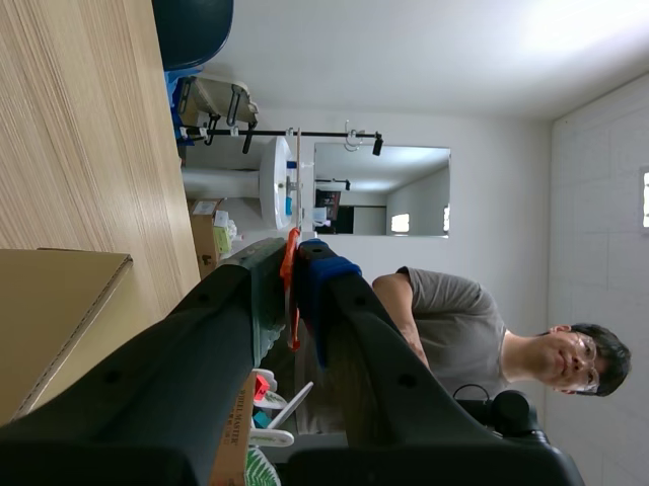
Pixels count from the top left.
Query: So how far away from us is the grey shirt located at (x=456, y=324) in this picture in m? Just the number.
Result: 1.01
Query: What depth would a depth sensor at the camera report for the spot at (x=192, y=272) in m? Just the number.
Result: 0.60
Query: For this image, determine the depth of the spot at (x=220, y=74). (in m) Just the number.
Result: 2.08
